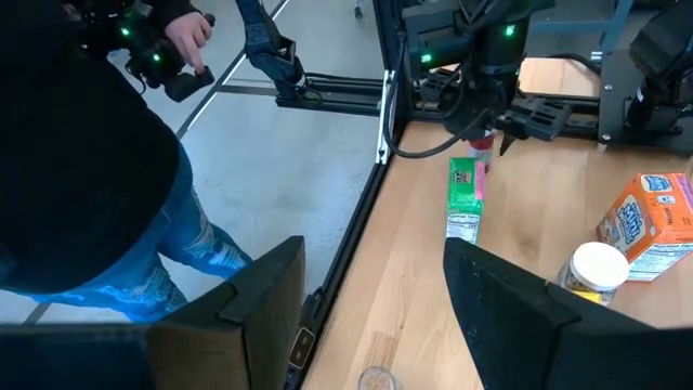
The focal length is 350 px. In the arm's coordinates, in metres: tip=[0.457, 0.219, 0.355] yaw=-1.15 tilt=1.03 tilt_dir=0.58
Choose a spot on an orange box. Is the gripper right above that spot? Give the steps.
Orange box: pixel (645, 226)
Going straight down, the gripper lands: below the image
Offset right in the image ≈ 0.225 m
Offset up in the image ≈ 0.131 m
Image right, in the arm's axes = (cos(yaw), sin(yaw)) = (cos(-1.15), sin(-1.15)) = (0.408, -0.913)
Image up, in the arm's axes = (-sin(yaw), cos(yaw)) = (0.913, 0.408)
Move = offset right × image right + offset up × image up = 0.225 × (0.408, -0.913) + 0.131 × (0.913, 0.408) = (0.211, -0.152) m
Goal = tip + move = (0.457, 0.219) + (0.211, -0.152) = (0.668, 0.067) m
Length of the move = √(0.211² + (-0.152)²) = 0.260 m
Lined up (within 0.02 m)? 0.260 ≥ 0.02, so no
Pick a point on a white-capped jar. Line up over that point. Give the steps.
White-capped jar: pixel (592, 274)
Going straight down, the gripper lands: below the image
Offset right in the image ≈ 0.160 m
Offset up in the image ≈ 0.086 m
Image right, in the arm's axes = (cos(yaw), sin(yaw)) = (cos(-1.15), sin(-1.15)) = (0.408, -0.913)
Image up, in the arm's axes = (-sin(yaw), cos(yaw)) = (0.913, 0.408)
Move = offset right × image right + offset up × image up = 0.160 × (0.408, -0.913) + 0.086 × (0.913, 0.408) = (0.144, -0.111) m
Goal = tip + move = (0.457, 0.219) + (0.144, -0.111) = (0.601, 0.108) m
Length of the move = √(0.144² + (-0.111)²) = 0.182 m
Lined up before moving (within 0.02 m)? 0.182 ≥ 0.02, so no
